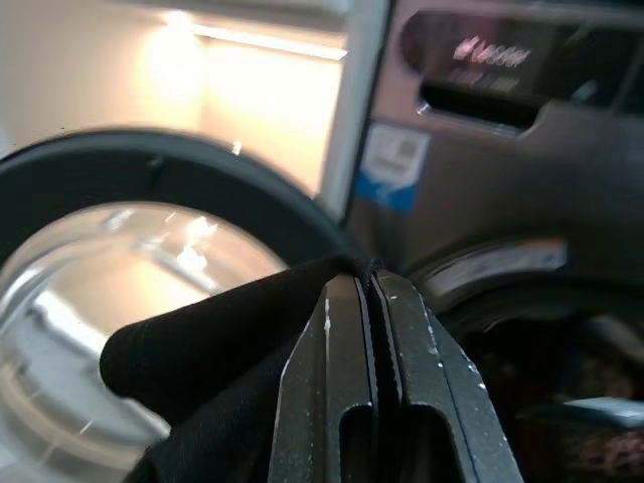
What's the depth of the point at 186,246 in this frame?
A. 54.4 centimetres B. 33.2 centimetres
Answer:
B. 33.2 centimetres
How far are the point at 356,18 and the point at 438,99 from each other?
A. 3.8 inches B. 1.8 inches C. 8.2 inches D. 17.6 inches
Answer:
A. 3.8 inches
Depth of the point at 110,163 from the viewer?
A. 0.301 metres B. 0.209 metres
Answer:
A. 0.301 metres
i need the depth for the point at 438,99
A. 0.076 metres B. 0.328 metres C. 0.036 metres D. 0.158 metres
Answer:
B. 0.328 metres
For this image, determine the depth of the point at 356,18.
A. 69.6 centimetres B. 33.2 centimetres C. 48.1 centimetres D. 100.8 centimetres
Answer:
B. 33.2 centimetres
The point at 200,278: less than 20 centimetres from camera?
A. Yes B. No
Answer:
B. No
